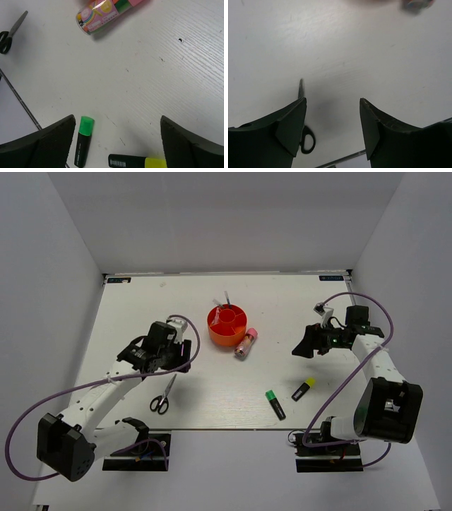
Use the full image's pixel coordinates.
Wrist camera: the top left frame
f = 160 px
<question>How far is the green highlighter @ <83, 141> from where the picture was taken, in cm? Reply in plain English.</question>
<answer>From the lens, the green highlighter @ <83, 141> is about 31.1 cm away.</answer>
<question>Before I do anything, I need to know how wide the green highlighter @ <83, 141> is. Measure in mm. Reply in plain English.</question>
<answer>For the green highlighter @ <83, 141>, the width is 25 mm.</answer>
